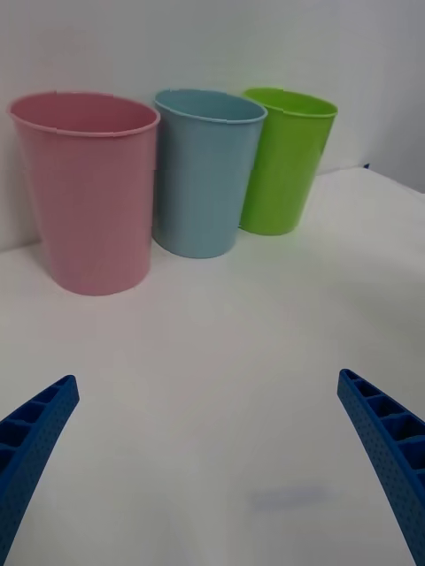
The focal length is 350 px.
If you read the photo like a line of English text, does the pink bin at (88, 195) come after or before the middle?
Before
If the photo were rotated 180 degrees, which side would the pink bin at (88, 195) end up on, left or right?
Right
